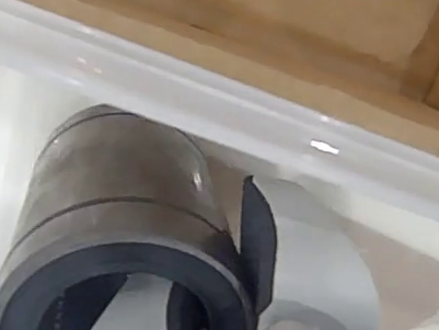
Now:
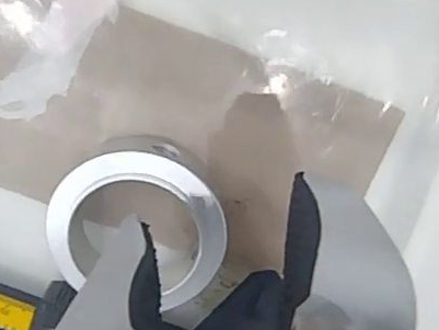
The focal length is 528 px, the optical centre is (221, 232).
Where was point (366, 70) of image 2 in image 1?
out of view
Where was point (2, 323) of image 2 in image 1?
out of view
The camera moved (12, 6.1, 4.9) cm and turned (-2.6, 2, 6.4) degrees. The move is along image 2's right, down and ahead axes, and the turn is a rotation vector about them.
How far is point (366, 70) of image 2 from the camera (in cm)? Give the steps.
Match in image 1: out of view, so can't triangulate
Estimated depth ≈ 14.2 cm
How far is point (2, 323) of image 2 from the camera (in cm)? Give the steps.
Match in image 1: out of view, so can't triangulate
Estimated depth ≈ 16.3 cm
